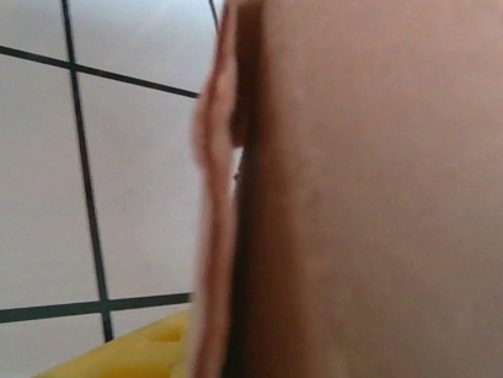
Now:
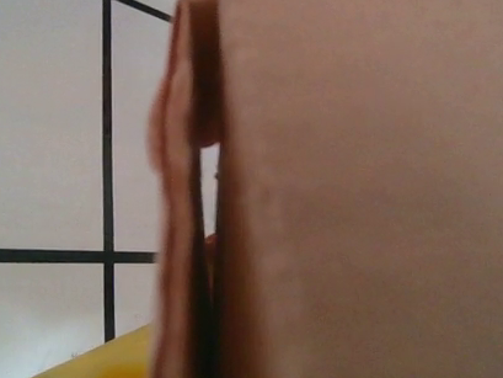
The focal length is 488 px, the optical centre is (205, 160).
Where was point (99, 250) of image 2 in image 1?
[97, 299]
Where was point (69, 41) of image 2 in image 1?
[47, 115]
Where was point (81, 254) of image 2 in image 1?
[81, 304]
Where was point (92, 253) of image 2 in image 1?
[91, 302]
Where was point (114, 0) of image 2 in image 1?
[84, 74]
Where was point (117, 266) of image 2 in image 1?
[117, 312]
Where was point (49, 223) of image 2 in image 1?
[48, 279]
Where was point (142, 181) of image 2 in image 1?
[130, 231]
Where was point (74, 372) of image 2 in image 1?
on the gripper
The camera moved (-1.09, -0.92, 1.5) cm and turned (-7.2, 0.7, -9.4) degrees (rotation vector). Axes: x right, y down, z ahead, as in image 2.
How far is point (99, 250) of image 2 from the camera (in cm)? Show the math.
Match in image 1: (97, 299)
Lens distortion: small
With the camera's turn undone = (97, 299) rotated by (7.2, -0.7, 9.4) degrees = (78, 216)
Disparity in y = 216 - 250 = -34 px
Pixels from centre = 216 - 160 = 56 px
Depth = (focal length · move down - pixels from centre · move ahead) / disparity = (488 · (-0.92) - 56 · 1.5) / (-34) = (-448.96 - 84) / (-34) = -532.96 / (-34) = 15.7 cm
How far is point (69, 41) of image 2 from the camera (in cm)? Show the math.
Match in image 1: (47, 115)
Lens distortion: small
With the camera's turn undone = (47, 115) rotated by (7.2, -0.7, 9.4) degrees = (52, 25)
Disparity in x = 52 - 69 = -17 px
Pixels from centre = 52 - 205 = -153 px
Depth = (focal length · move right - pixels from centre · move ahead) / disparity = (488 · (-1.09) - (-153) · 1.5) / (-17) = (-531.92 - (-229.5)) / (-17) = -302.42 / (-17) = 17.8 cm
